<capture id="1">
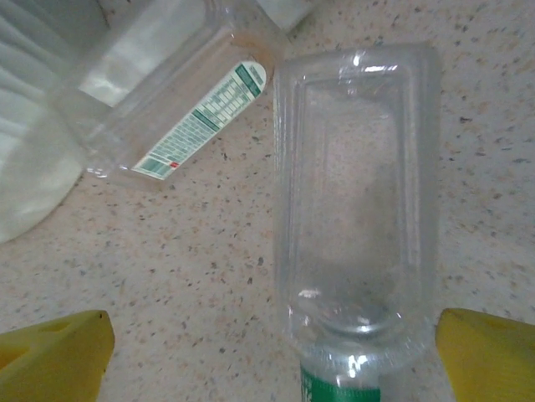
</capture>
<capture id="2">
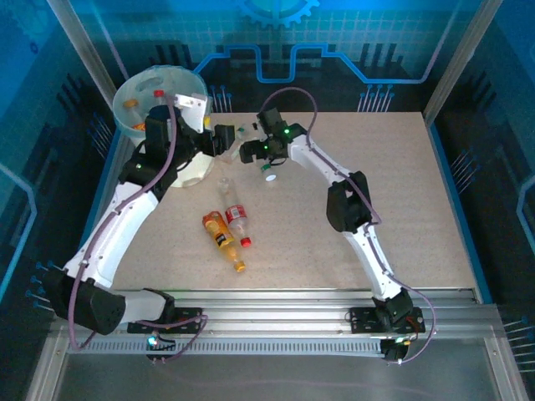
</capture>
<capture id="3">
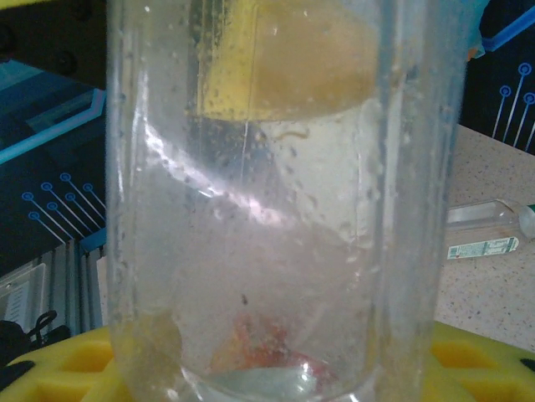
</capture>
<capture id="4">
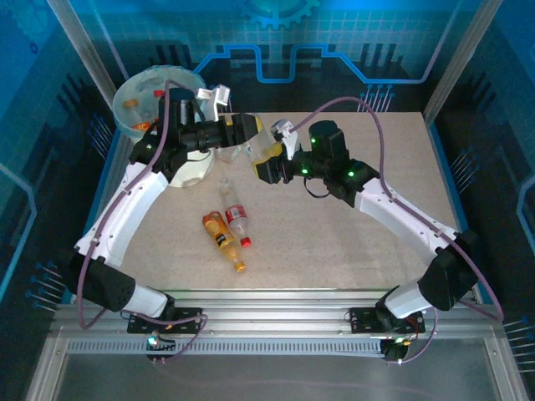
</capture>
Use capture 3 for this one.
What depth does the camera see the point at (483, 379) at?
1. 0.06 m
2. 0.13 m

1

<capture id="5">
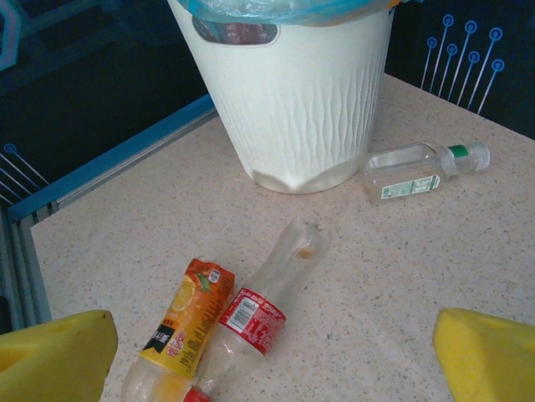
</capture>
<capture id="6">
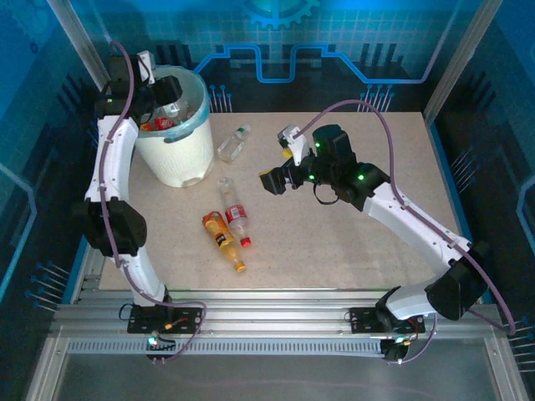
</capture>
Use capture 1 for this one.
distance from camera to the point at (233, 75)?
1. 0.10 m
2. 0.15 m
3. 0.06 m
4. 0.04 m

2

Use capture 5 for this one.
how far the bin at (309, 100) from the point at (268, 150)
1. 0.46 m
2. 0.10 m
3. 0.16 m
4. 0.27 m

2

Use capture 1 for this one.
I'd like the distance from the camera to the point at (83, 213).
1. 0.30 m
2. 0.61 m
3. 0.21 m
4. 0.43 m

3

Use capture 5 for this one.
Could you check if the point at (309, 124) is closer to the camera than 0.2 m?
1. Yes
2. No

2

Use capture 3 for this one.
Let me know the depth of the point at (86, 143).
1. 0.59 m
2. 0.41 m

1

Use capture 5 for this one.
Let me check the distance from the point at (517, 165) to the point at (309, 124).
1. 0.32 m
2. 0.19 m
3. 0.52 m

1

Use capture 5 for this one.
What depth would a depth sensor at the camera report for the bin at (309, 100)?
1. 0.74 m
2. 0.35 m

2

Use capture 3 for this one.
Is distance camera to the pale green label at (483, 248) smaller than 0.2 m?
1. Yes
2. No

2

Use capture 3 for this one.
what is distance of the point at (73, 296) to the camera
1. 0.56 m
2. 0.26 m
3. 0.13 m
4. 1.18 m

1

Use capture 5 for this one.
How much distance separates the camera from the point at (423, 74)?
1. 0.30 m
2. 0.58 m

2

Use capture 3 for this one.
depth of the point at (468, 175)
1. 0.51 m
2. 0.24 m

1

